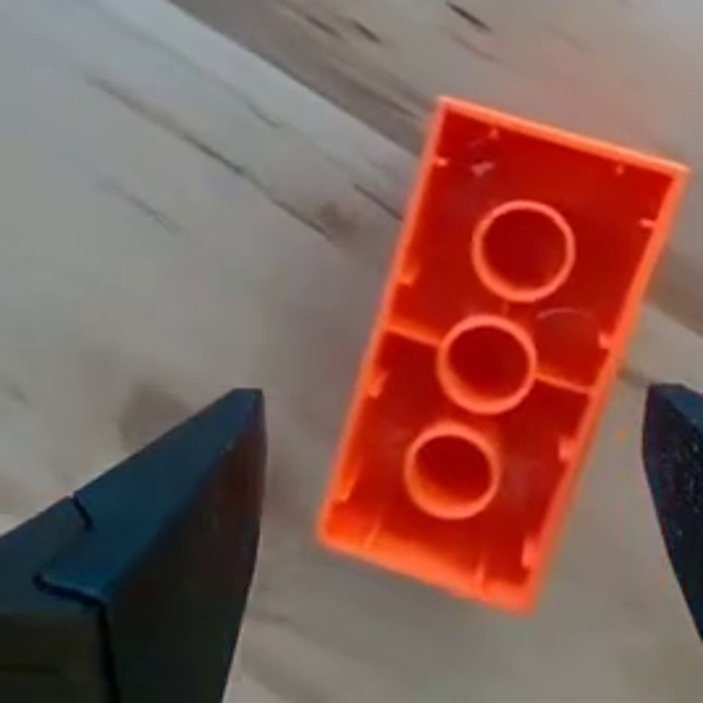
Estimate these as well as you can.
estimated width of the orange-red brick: 0.030 metres
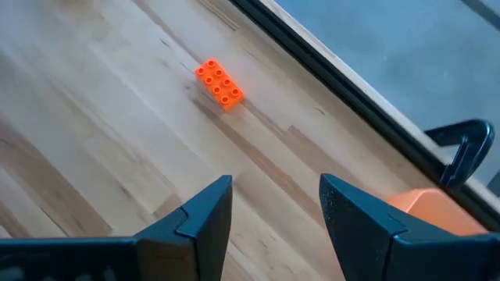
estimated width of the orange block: 0.034 metres
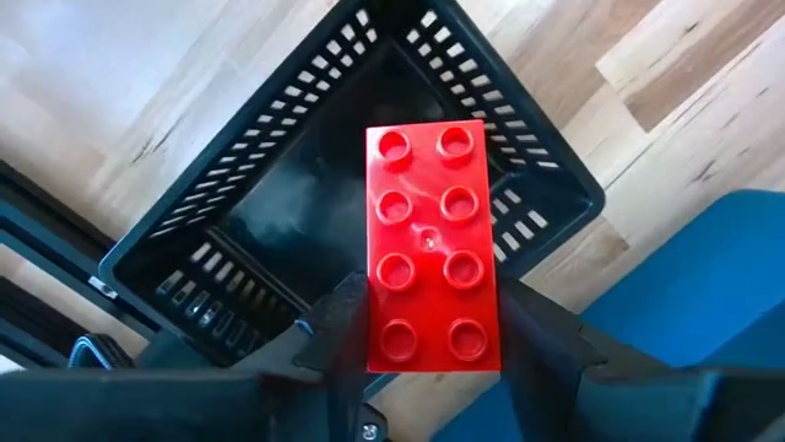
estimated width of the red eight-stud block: 0.030 metres
